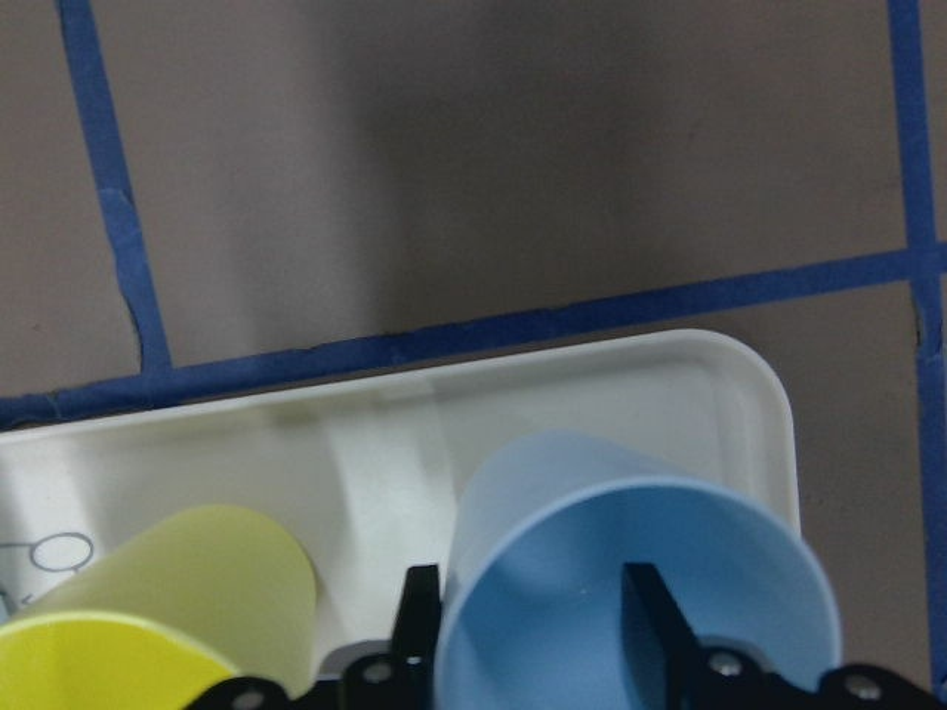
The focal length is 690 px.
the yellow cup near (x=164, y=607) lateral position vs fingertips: Left 7.4 cm
